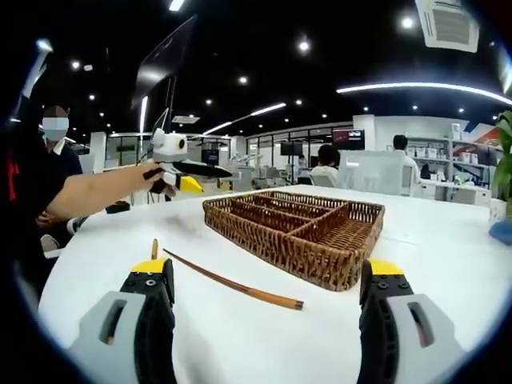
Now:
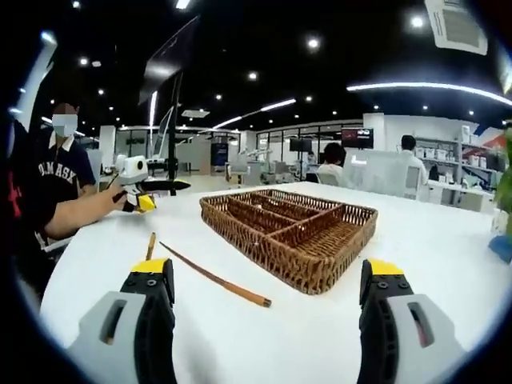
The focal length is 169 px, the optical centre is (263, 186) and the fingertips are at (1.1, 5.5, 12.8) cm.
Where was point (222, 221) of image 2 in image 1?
[231, 223]
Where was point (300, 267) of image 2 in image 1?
[329, 263]
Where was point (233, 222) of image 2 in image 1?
[245, 223]
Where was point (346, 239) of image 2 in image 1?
[359, 235]
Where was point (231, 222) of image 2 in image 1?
[243, 224]
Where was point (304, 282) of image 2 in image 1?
[332, 278]
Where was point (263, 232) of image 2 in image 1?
[283, 231]
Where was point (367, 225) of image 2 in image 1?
[379, 219]
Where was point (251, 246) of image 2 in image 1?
[269, 247]
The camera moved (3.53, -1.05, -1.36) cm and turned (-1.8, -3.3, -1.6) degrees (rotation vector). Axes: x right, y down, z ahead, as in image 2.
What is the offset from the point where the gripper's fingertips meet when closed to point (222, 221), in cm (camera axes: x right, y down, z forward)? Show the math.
Same point in image 1: (231, 223)
Lens distortion: too large to triangulate
Depth by eye ~ 30.4 cm
Right of the camera ~ -7.8 cm
Down from the camera ~ 6.5 cm
From the fingertips = (right, down, depth) - fingertips = (-7.8, 6.5, 30.4) - (1.1, 5.5, 12.8) = (-8.9, 1.0, 17.6) cm
Between the fingers? no
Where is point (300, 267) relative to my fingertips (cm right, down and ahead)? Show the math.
Same point in image 1: (329, 263)
Lens distortion: too large to triangulate
Depth by eye ~ 16.8 cm
Right of the camera ~ 4.0 cm
Down from the camera ~ 9.0 cm
From the fingertips = (right, down, depth) - fingertips = (4.0, 9.0, 16.8) - (1.1, 5.5, 12.8) = (2.9, 3.5, 4.0) cm
Between the fingers? no
